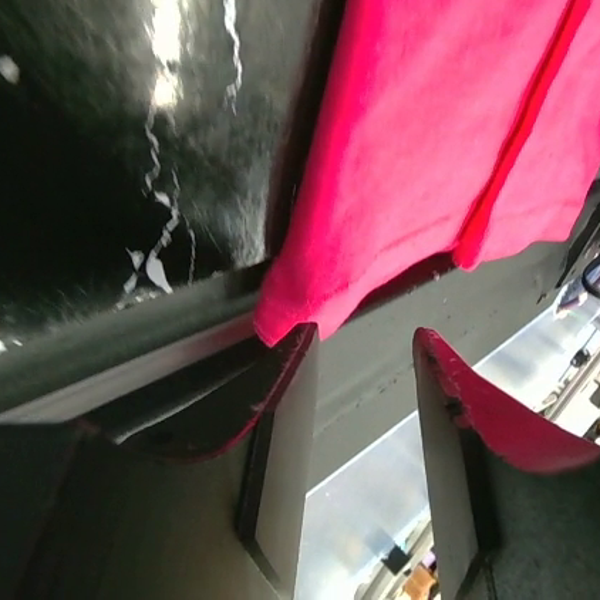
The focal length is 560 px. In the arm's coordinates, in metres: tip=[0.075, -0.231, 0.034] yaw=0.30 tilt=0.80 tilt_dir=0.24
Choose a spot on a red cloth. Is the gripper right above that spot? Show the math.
Red cloth: pixel (502, 39)
Spot straight below the gripper: (324, 299)
Offset right in the image ≈ 0.073 m
Offset up in the image ≈ 0.049 m
Image right, in the arm's axes = (cos(yaw), sin(yaw)) = (cos(0.30), sin(0.30)) = (0.955, 0.296)
Image up, in the arm's axes = (-sin(yaw), cos(yaw)) = (-0.296, 0.955)
Move = offset right × image right + offset up × image up = 0.073 × (0.955, 0.296) + 0.049 × (-0.296, 0.955) = (0.055, 0.068) m
New position = tip + move = (0.075, -0.231) + (0.055, 0.068) = (0.130, -0.163) m
Distance to move = √(0.055² + 0.068²) = 0.087 m
Lined up (within 0.02 m)? 0.087 ≥ 0.02, so no
